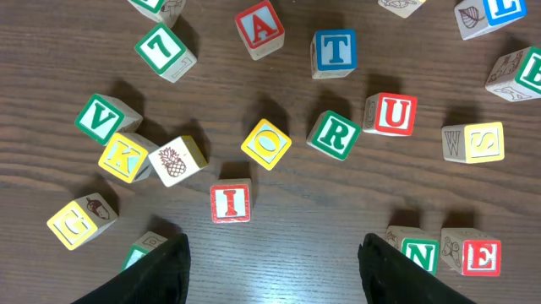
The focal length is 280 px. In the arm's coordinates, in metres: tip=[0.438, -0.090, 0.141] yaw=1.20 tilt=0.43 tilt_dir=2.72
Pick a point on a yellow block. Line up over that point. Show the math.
Yellow block: pixel (267, 143)
Going straight down, the gripper lands at: (267, 186)
Error right in the image ≈ -0.001 m
Error up in the image ≈ 0.037 m
Image right, in the arm's axes = (cos(yaw), sin(yaw)) = (cos(1.20), sin(1.20)) = (0.362, 0.932)
Image up, in the arm's axes = (-sin(yaw), cos(yaw)) = (-0.932, 0.362)
Move = error right × image right + error up × image up = -0.001 × (0.362, 0.932) + 0.037 × (-0.932, 0.362) = (-0.035, 0.012) m
Goal = tip + move = (0.438, -0.090) + (-0.035, 0.012) = (0.403, -0.078) m
Length of the move = √((-0.035)² + 0.012²) = 0.037 m
Lined up before moving (within 0.02 m)? 0.037 ≥ 0.02, so no
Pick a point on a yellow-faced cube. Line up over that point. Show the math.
Yellow-faced cube: pixel (87, 215)
Going straight down, the gripper lands at: (267, 186)
Error right in the image ≈ -0.141 m
Error up in the image ≈ -0.021 m
Image right, in the arm's axes = (cos(yaw), sin(yaw)) = (cos(1.20), sin(1.20)) = (0.362, 0.932)
Image up, in the arm's axes = (-sin(yaw), cos(yaw)) = (-0.932, 0.362)
Move = error right × image right + error up × image up = -0.141 × (0.362, 0.932) + (-0.021) × (-0.932, 0.362) = (-0.031, -0.139) m
Goal = tip + move = (0.438, -0.090) + (-0.031, -0.139) = (0.407, -0.229) m
Length of the move = √((-0.031)² + (-0.139)²) = 0.142 m
Lined up before moving (within 0.02 m)? 0.142 ≥ 0.02, so no
